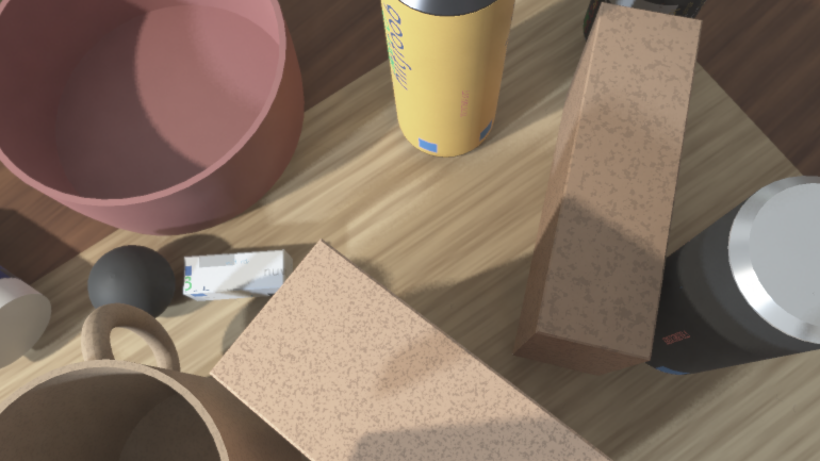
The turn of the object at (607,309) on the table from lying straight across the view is 76 deg.
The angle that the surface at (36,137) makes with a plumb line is 5 deg.
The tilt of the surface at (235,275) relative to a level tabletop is 0 deg.
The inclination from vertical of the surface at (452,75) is 0 deg.
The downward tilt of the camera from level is 73 deg.
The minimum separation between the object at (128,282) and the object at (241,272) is 6 mm.
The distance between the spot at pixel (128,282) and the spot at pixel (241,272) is 51 mm.
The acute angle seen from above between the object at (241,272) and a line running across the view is 3 deg.
